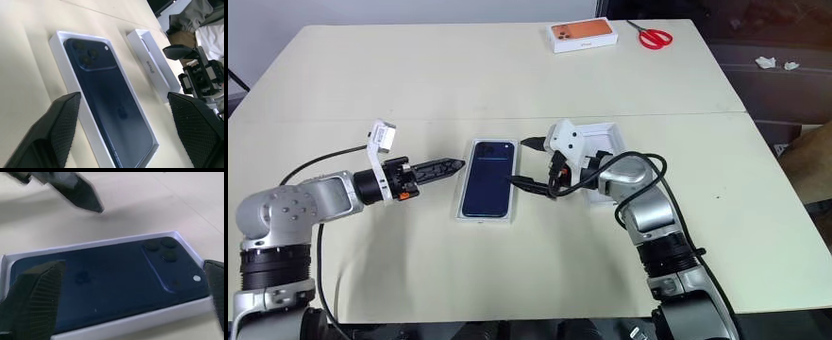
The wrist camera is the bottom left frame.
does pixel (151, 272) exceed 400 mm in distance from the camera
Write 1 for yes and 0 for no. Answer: 0
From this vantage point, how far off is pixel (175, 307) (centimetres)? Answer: approximately 16.2 cm
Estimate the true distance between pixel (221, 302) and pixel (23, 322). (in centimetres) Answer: approximately 7.2 cm
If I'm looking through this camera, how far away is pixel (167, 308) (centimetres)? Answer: approximately 16.1 cm
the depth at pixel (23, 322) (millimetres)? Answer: approximately 61 mm
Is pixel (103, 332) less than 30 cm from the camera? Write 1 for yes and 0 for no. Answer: 1
